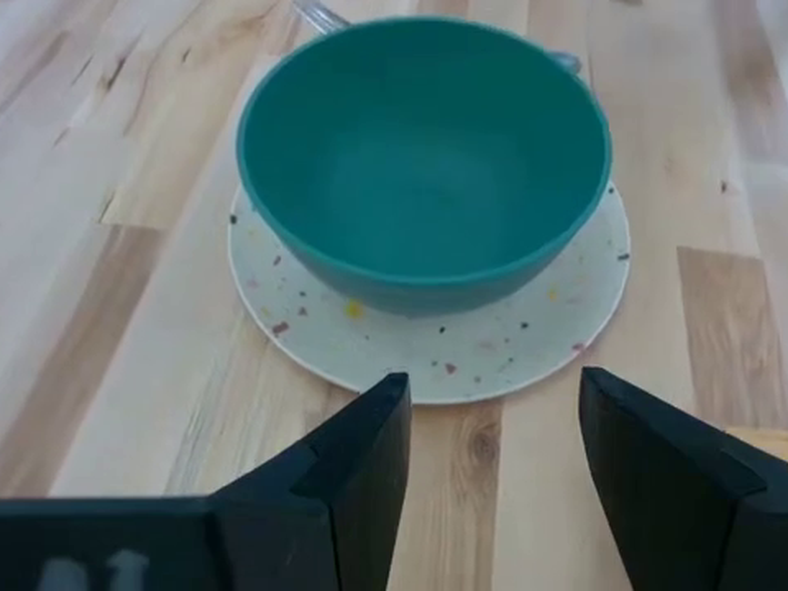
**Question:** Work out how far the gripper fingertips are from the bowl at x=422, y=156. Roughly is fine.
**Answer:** 20cm

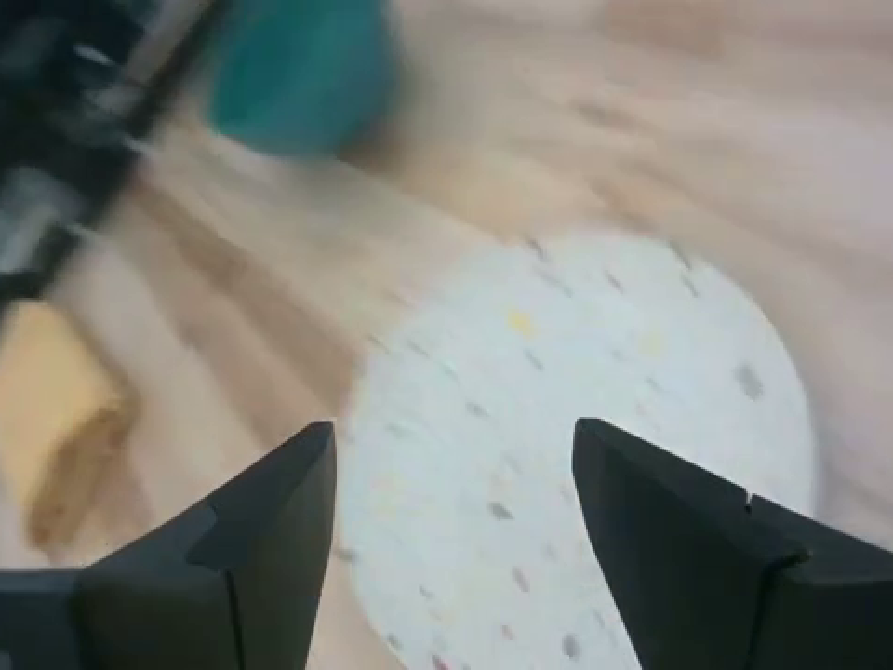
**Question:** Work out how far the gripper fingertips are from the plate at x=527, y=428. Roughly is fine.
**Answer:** 16cm

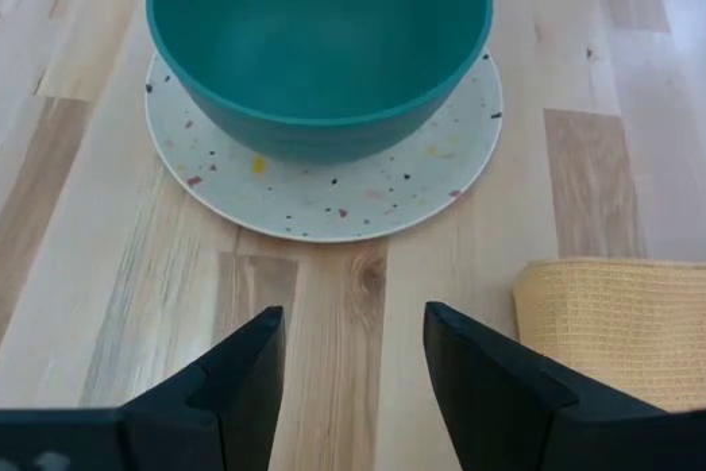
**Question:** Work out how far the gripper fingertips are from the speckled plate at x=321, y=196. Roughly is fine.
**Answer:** 13cm

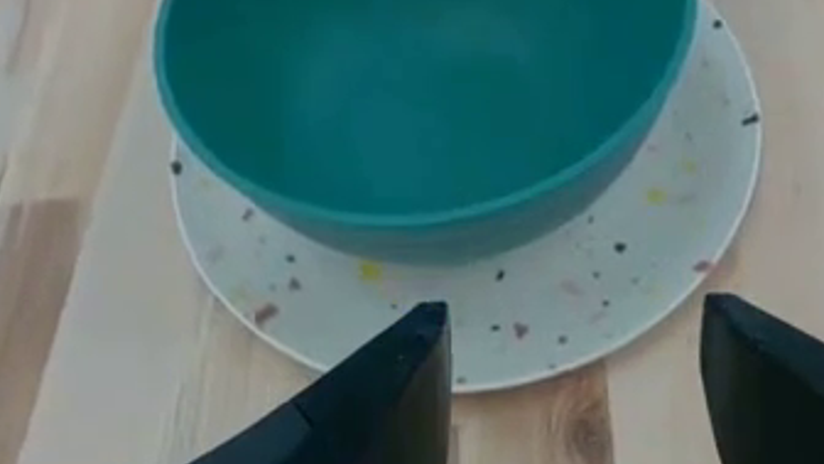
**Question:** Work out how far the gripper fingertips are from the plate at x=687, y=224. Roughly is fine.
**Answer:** 15cm

